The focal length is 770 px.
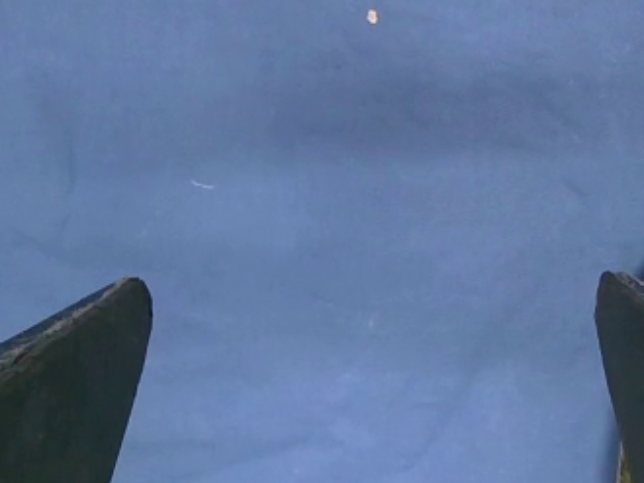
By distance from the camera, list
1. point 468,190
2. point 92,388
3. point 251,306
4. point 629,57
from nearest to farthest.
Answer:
point 92,388 → point 629,57 → point 468,190 → point 251,306

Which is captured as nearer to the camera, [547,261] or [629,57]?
[629,57]

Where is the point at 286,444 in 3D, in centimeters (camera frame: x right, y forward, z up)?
(-1.1, 28.0, -7.1)

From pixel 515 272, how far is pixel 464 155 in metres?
0.04

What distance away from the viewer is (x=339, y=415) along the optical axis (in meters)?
0.27

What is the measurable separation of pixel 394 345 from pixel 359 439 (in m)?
0.04

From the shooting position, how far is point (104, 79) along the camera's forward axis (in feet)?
0.77

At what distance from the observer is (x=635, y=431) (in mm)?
123

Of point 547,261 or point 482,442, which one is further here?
point 482,442

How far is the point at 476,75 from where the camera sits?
0.712 feet

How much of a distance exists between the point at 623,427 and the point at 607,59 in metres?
0.12

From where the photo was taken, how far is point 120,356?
140 millimetres

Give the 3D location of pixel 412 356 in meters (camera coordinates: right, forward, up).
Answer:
(0.031, 0.258, -0.038)

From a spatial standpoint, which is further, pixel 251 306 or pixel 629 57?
pixel 251 306

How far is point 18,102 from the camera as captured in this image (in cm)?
24.1

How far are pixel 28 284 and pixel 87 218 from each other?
0.110ft

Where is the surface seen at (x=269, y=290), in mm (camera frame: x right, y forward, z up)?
(-16, 256, -15)

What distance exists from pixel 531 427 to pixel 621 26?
138mm

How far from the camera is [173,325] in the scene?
0.27m

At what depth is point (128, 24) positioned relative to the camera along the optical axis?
0.740 ft

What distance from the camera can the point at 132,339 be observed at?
0.477 feet

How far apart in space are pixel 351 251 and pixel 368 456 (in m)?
0.08

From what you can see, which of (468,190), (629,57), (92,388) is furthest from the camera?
(468,190)
